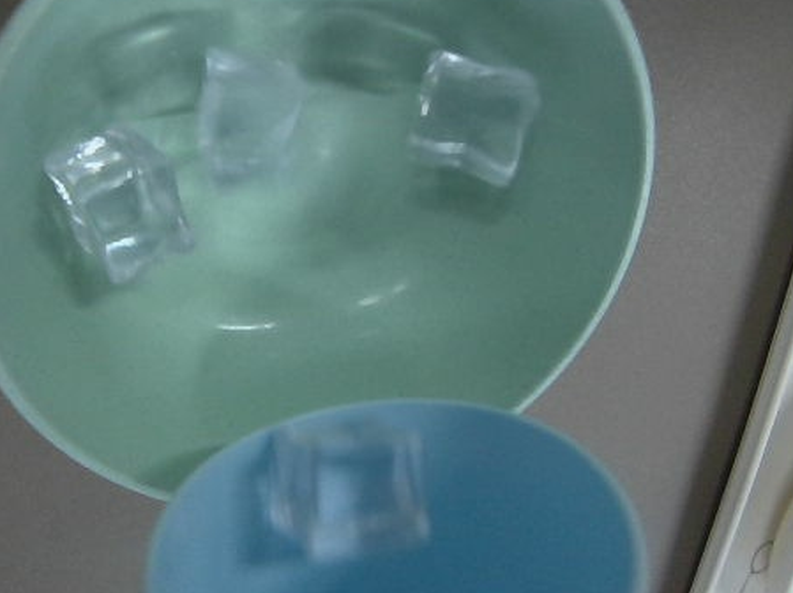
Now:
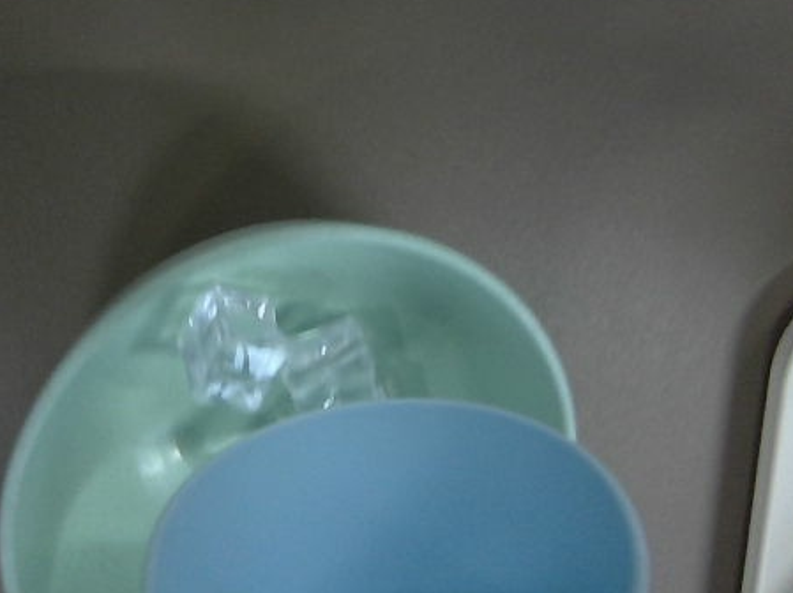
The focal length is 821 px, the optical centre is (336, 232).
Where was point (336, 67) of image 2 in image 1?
out of view
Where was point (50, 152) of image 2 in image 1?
out of view
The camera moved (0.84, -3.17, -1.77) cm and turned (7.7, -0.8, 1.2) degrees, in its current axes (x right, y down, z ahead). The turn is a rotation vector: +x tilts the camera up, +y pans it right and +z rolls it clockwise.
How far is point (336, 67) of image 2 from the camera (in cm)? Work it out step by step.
Same point in image 1: out of view, so can't triangulate
Depth ≈ 20.1 cm
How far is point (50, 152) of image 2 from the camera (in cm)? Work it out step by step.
Same point in image 1: out of view, so can't triangulate
Depth ≈ 18.8 cm
